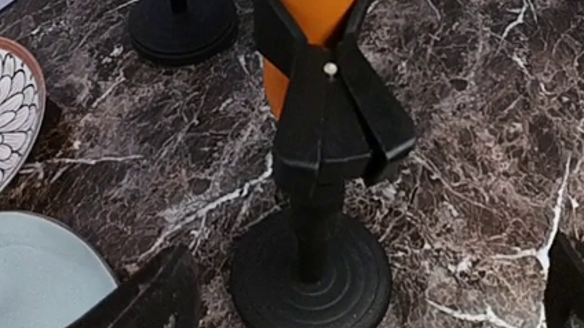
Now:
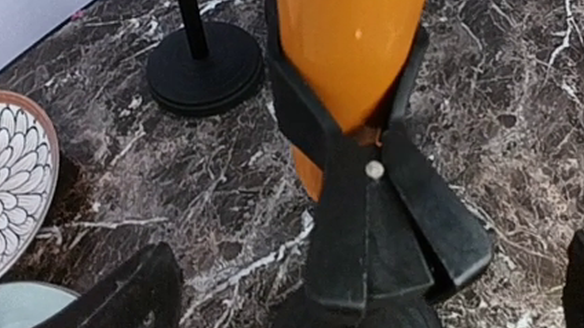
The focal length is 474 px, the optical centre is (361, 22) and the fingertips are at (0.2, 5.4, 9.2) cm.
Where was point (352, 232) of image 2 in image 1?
[311, 111]
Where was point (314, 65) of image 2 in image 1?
out of view
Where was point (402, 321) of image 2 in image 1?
[352, 253]
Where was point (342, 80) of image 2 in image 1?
[310, 4]
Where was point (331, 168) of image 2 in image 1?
[297, 65]
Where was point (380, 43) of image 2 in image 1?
out of view
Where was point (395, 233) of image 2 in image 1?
[343, 116]
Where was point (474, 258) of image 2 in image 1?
[402, 139]
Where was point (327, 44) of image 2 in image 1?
out of view
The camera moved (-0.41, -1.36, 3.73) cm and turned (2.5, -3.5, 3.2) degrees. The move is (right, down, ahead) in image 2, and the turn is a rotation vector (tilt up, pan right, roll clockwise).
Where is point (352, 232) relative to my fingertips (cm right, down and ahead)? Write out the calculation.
In image 1: (311, 111)
Lens distortion: too large to triangulate
Depth by eye: about 8.8 cm
Right of the camera: about -0.2 cm
Down from the camera: about 4.2 cm
Offset = (right, down, depth) - fingertips = (-0.2, 4.2, 8.8) - (0.2, 5.4, 9.2) = (-0.4, -1.2, -0.4) cm
Between the fingers? maybe
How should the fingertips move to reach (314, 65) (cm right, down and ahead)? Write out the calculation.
In image 1: out of view, so can't triangulate
Depth by eye: about 10.3 cm
Right of the camera = (x - centre x) * depth / focal length = (314 - 361) * 10.3 / 474 = -1.0 cm
Down from the camera = (y - centre y) * depth / focal length = (65 - 22) * 10.3 / 474 = 0.9 cm
Offset = (right, down, depth) - fingertips = (-1.0, 0.9, 10.3) - (0.2, 5.4, 9.2) = (-1.2, -4.5, 1.1) cm
Between the fingers? no
